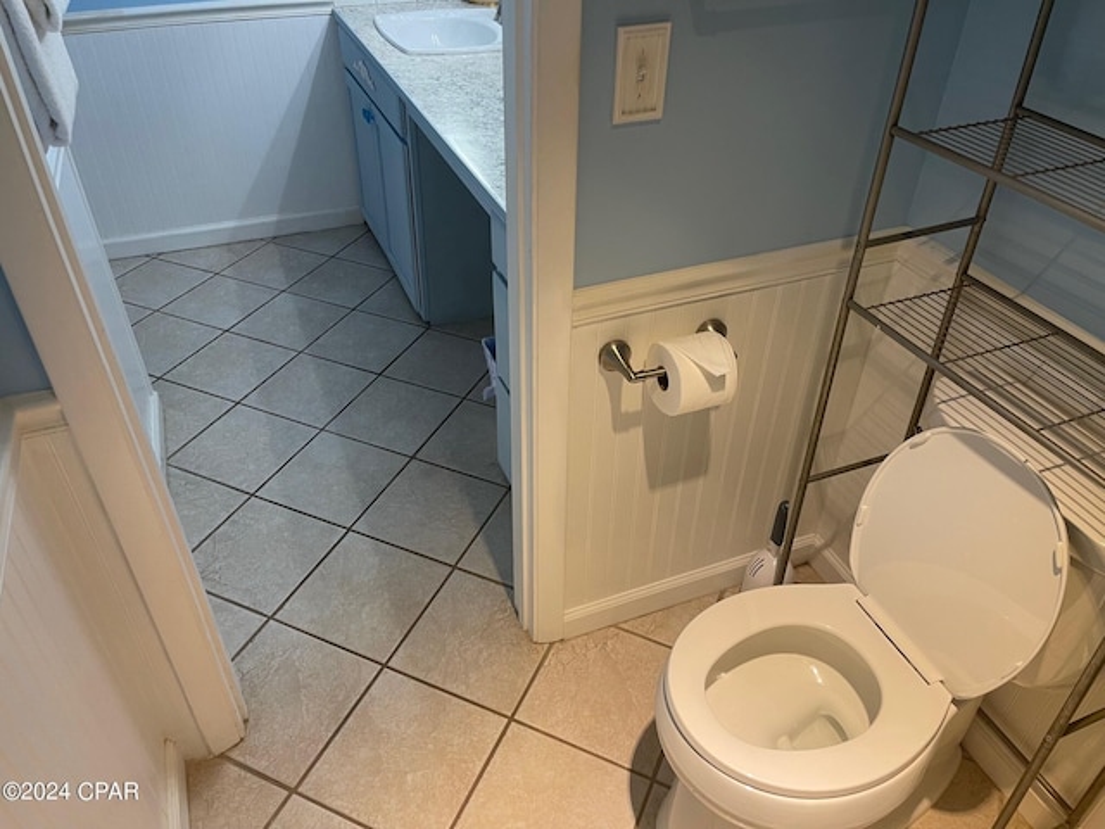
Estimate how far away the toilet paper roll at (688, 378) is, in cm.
149.0
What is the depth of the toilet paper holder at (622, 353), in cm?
150.9
